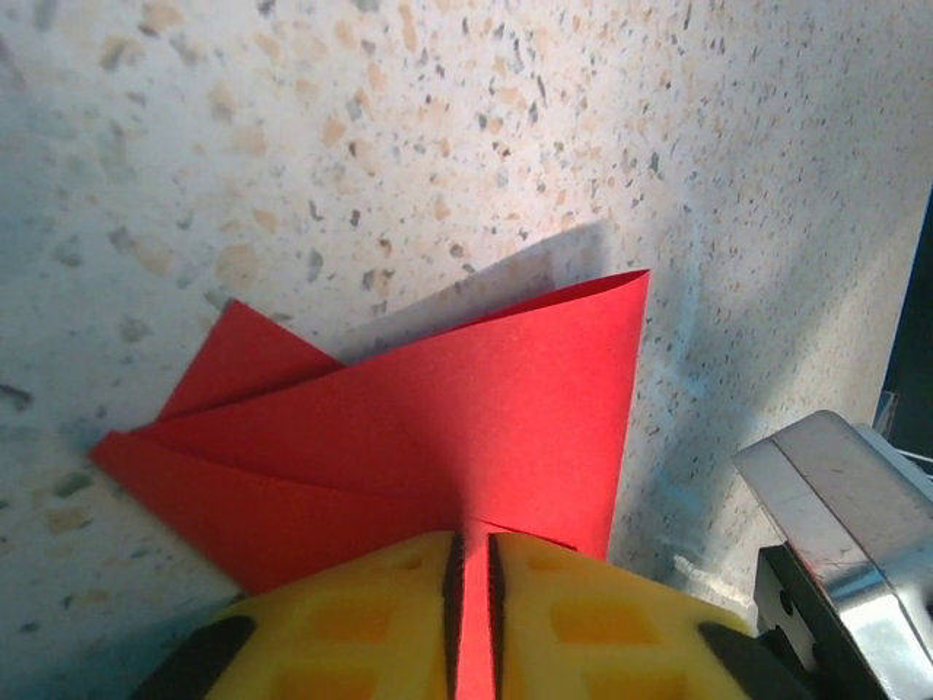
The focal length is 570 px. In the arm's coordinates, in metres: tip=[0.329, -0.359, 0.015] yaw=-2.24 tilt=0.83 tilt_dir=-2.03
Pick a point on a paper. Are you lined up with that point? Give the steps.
Paper: pixel (293, 463)
Going straight down, the gripper lands at: (463, 550)
Offset right in the image ≈ -0.028 m
Offset up in the image ≈ 0.027 m
Image right, in the arm's axes = (cos(yaw), sin(yaw)) = (cos(-2.24), sin(-2.24)) = (-0.620, -0.784)
Image up, in the arm's axes = (-sin(yaw), cos(yaw)) = (0.784, -0.620)
Move = offset right · image right + offset up · image up = -0.028 · (-0.620, -0.784) + 0.027 · (0.784, -0.620) = (0.039, 0.005) m
Goal = tip + move = (0.329, -0.359) + (0.039, 0.005) = (0.368, -0.354) m
Length of the move = √(0.039² + 0.005²) = 0.039 m
Lined up (within 0.02 m)? 0.039 ≥ 0.02, so no
